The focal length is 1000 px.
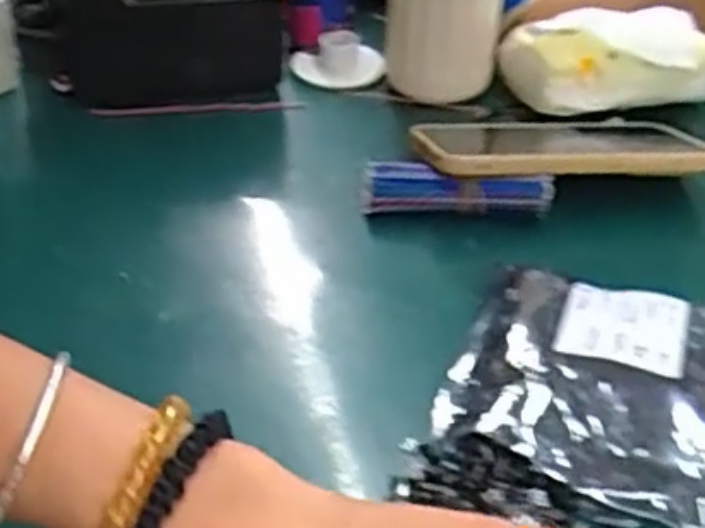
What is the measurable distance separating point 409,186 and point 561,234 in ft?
0.29

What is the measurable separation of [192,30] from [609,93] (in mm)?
286

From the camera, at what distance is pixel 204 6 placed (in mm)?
648

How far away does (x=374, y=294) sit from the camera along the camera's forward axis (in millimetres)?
518

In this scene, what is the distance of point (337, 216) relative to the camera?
570 mm

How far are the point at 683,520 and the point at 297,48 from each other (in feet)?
1.52

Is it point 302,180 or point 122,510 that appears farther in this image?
point 302,180

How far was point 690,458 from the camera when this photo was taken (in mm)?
403

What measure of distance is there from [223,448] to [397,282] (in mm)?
239

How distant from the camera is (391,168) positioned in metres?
0.57

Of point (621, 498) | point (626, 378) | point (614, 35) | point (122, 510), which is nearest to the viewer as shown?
point (122, 510)

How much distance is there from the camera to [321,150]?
0.64m

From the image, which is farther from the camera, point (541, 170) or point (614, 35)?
point (614, 35)

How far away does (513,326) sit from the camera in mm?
466

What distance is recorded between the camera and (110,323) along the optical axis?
507 mm

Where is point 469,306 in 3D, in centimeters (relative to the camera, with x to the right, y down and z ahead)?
(5.7, 2.0, 49.8)

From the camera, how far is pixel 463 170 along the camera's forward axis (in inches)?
21.95

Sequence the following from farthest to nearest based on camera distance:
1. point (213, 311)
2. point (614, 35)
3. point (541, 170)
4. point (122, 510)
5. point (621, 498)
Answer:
point (614, 35) → point (541, 170) → point (213, 311) → point (621, 498) → point (122, 510)

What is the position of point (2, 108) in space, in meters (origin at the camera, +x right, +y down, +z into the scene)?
(-0.244, -0.108, 0.677)

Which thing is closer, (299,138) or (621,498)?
(621,498)

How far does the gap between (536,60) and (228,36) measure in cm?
21.4

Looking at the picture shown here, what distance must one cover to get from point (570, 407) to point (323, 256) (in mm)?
170

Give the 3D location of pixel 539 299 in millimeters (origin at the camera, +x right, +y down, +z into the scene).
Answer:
(89, 16, 484)
